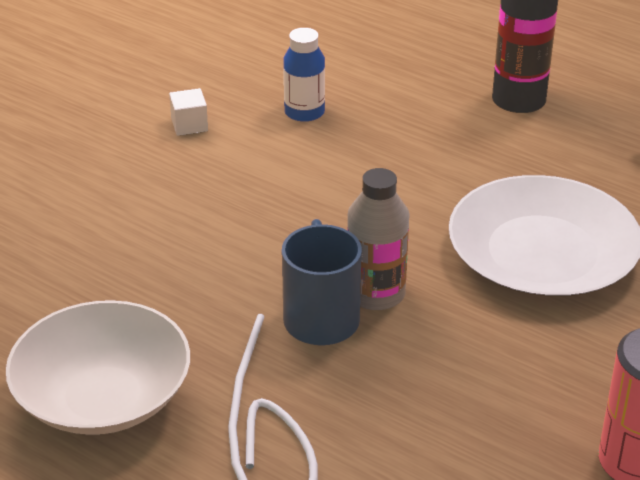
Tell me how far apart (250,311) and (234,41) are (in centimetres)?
47.9

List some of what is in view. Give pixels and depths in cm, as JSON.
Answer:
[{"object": "bottle", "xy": [381, 239], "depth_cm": 122.0}, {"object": "plate", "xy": [545, 235], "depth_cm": 135.0}]

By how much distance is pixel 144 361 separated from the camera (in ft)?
3.958

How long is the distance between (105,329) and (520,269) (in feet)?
1.280

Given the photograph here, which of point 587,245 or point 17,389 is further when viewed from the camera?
point 587,245

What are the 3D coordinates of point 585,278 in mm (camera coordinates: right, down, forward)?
(247, 36, 1295)

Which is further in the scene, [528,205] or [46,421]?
[528,205]

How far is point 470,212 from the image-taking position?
135.5 centimetres

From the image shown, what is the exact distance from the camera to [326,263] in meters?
1.261

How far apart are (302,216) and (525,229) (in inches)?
8.62

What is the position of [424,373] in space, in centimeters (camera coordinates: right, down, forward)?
(9.0, 11.6, 120.7)

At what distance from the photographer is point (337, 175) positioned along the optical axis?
143.3 cm

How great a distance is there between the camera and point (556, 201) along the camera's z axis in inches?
54.31

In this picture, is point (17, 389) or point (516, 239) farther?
point (516, 239)

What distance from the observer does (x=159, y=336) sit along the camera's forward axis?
1.205 m

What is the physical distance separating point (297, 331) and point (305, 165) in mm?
266

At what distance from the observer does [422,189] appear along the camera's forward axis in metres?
1.415

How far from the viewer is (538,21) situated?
1453 millimetres
